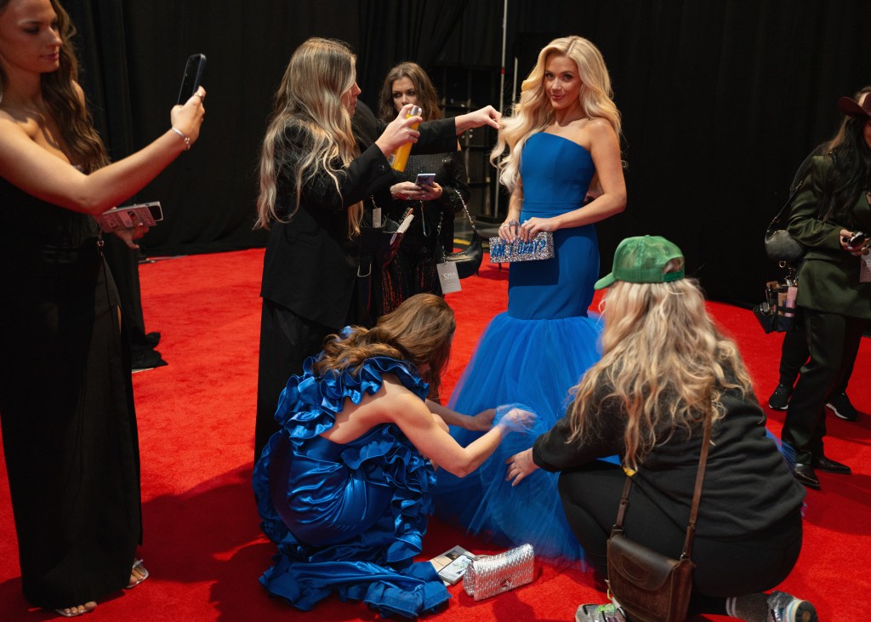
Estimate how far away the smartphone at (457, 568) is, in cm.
267.2
